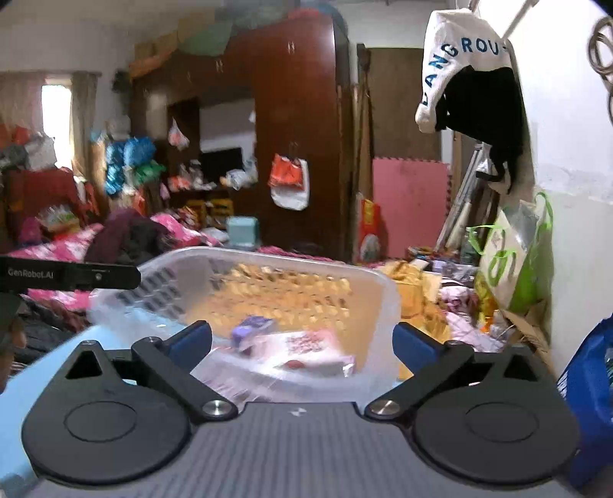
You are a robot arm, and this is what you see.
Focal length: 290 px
The camera sees pixel (420, 235) at a depth of 8.5 ft.
The camera's distance to pixel (413, 140) comes out to 8.0 ft.
Pixel (184, 196) lies at roughly 9.7 ft from the camera.
distance from pixel (184, 196) to pixel (189, 157) is roughly 1.8 ft
